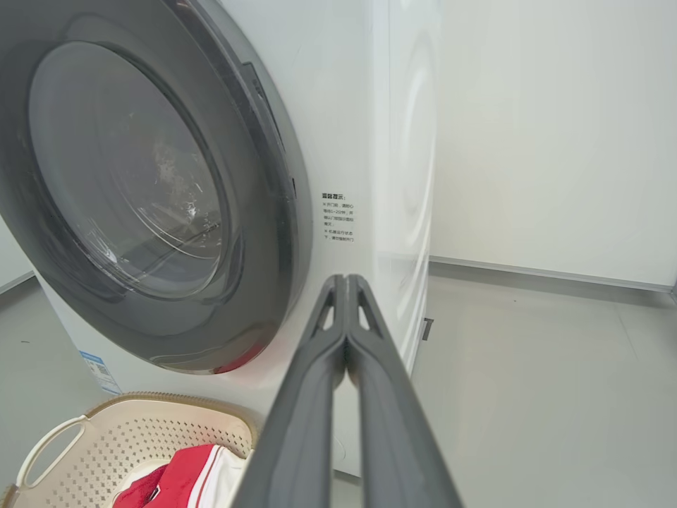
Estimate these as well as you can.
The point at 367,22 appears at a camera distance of 24.2 cm.
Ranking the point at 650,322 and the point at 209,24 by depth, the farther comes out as the point at 650,322.
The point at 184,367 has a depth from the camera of 42.3 cm.
